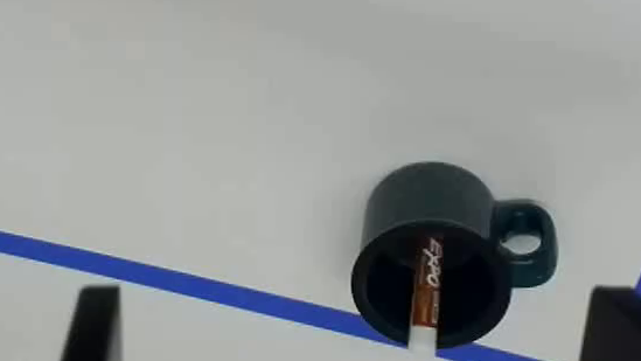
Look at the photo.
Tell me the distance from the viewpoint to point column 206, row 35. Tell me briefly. The depth of point column 206, row 35 is 0.609 m.
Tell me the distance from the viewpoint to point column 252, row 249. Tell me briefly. The depth of point column 252, row 249 is 0.693 m.
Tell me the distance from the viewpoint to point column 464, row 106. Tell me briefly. The depth of point column 464, row 106 is 0.616 m.
